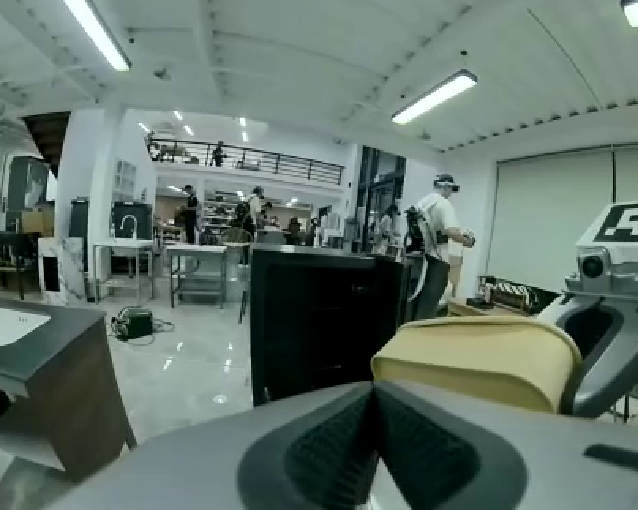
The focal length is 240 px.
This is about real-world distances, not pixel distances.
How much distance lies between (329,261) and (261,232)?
407.1 centimetres

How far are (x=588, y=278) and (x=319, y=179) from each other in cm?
531.7

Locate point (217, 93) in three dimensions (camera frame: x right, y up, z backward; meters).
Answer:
(-1.485, 2.193, -2.941)

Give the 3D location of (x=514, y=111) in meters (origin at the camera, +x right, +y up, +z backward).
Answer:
(2.408, 1.932, -2.155)

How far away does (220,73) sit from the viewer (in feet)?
8.499

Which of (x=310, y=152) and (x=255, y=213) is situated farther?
(x=310, y=152)

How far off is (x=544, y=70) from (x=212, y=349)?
13.760 ft

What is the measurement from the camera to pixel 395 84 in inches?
93.46

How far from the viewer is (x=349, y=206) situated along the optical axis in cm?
513.8

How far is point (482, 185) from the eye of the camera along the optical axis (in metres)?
3.211

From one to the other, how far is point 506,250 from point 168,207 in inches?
255.92

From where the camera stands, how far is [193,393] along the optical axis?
1.505m

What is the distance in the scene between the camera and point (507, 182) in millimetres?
2919

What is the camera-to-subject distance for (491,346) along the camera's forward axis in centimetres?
11.2

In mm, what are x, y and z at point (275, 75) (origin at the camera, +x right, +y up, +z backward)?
(-623, 2209, -2607)

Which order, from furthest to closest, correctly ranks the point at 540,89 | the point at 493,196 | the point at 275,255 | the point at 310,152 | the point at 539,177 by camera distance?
the point at 310,152
the point at 493,196
the point at 539,177
the point at 540,89
the point at 275,255

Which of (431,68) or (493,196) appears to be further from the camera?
(493,196)

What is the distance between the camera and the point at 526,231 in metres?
2.606

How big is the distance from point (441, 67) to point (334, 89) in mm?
1400

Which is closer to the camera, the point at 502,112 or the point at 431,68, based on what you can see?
the point at 431,68

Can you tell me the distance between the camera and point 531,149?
2.372m

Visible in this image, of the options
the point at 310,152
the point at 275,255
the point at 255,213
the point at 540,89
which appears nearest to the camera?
the point at 275,255

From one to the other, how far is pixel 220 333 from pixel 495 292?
344.0 cm
